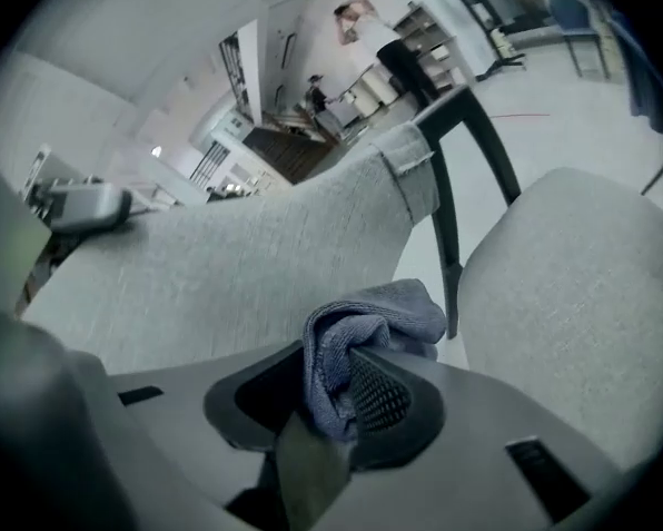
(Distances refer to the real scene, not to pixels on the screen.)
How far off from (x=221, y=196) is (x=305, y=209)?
5.447 feet

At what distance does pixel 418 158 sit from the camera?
147 millimetres

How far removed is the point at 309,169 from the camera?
138.98 inches

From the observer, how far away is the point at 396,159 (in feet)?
0.484

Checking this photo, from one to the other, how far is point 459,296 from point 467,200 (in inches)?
31.52

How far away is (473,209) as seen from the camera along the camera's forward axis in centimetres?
65.4

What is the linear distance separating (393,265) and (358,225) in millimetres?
68

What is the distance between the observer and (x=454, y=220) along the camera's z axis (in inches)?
8.47

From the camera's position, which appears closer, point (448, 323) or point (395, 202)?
point (395, 202)

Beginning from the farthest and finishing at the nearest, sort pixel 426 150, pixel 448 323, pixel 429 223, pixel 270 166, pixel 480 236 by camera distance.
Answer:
pixel 270 166 → pixel 429 223 → pixel 480 236 → pixel 448 323 → pixel 426 150

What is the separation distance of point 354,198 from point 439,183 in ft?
0.398

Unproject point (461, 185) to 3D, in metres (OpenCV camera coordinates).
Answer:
(0.745, -0.457, 0.771)

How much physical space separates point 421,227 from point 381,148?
0.848 metres

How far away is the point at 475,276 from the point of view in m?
0.196

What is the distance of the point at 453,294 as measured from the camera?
12.65 inches

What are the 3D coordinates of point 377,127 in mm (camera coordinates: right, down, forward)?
(628, -1859, 1847)

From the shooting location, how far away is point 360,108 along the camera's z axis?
8.604 ft

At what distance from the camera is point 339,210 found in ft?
0.501

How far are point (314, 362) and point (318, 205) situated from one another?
12.5cm

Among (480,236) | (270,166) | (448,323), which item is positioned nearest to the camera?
(448,323)

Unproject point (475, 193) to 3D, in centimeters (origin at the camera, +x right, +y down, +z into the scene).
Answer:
(75.2, -37.4, 67.9)

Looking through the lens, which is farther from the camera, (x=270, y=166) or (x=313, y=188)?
(x=270, y=166)

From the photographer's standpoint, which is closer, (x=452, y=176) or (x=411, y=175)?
(x=411, y=175)
